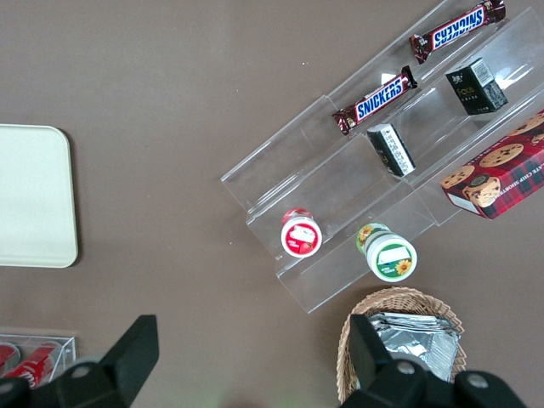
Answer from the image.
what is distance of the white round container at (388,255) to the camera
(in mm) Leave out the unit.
372

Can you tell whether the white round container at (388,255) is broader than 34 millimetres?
yes

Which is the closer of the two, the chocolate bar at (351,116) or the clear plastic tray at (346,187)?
chocolate bar

